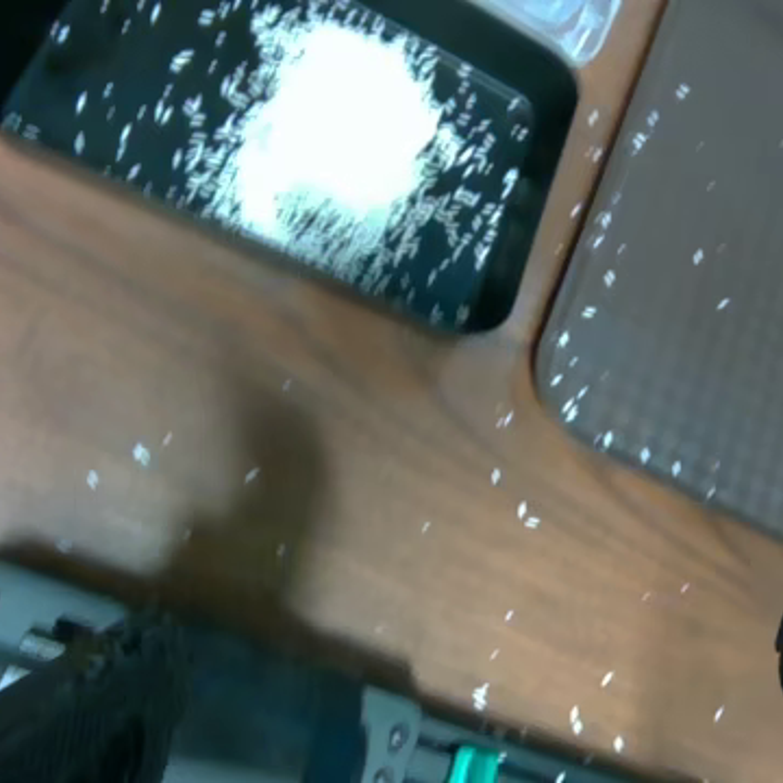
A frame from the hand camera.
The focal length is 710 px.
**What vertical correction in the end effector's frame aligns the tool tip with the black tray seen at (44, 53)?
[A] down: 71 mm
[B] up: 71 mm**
[B] up: 71 mm

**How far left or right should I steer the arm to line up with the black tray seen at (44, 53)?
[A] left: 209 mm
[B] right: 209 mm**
[A] left: 209 mm

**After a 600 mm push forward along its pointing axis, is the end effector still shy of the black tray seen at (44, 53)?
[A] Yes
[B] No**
[B] No

